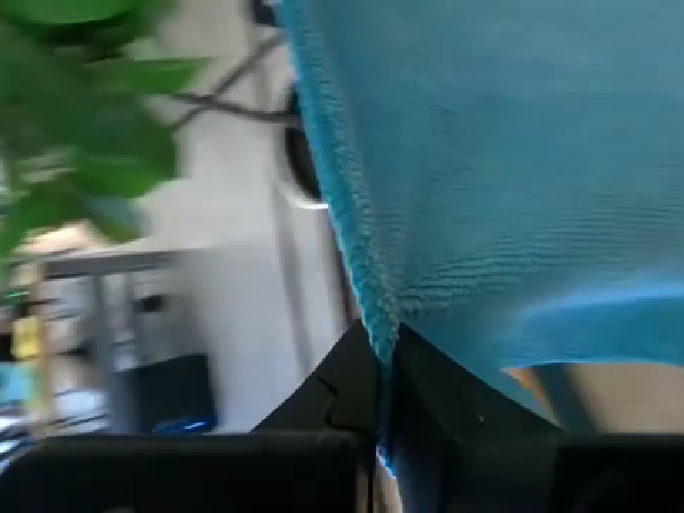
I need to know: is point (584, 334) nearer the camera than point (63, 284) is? Yep
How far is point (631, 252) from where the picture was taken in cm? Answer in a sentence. That's 14.4 centimeters.
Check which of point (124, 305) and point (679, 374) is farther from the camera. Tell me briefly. point (124, 305)
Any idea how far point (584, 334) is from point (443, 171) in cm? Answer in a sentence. I get 6.8 centimeters.
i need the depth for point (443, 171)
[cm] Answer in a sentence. It's roughly 13.5 centimeters from the lens.
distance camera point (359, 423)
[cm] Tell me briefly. Depth: 6.0 centimeters.
